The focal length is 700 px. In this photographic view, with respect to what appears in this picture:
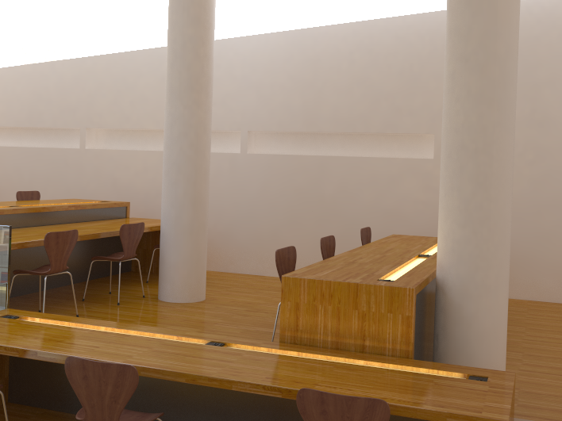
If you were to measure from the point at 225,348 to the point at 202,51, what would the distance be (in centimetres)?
320

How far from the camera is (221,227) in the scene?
8.19 m

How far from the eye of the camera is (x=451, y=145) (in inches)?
163

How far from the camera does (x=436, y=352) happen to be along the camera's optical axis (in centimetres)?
427

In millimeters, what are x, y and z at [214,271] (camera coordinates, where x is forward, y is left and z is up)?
(8215, 768, -706)

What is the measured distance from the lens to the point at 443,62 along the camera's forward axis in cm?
722

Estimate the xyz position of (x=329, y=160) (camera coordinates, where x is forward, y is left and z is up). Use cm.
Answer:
(770, -54, 55)

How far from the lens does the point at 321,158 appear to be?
772cm

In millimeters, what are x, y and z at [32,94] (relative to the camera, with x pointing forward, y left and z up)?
(9047, 3198, 1496)

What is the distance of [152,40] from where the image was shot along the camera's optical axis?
337 inches

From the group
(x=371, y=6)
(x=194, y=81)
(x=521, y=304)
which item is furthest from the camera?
(x=371, y=6)

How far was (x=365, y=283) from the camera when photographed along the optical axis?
12.7 feet

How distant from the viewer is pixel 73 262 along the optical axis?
7.02 m

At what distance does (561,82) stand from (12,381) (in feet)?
18.2

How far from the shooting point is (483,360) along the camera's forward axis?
409 cm

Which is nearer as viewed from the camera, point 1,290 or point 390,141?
point 1,290

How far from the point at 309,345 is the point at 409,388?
0.85 metres

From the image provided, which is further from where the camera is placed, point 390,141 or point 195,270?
point 390,141

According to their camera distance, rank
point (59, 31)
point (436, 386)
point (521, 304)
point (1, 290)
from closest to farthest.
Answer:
point (436, 386)
point (1, 290)
point (521, 304)
point (59, 31)

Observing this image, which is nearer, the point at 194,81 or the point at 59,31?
the point at 194,81

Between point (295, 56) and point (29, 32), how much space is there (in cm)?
379

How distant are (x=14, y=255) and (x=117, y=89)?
3.05m

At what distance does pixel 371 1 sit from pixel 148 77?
9.20ft
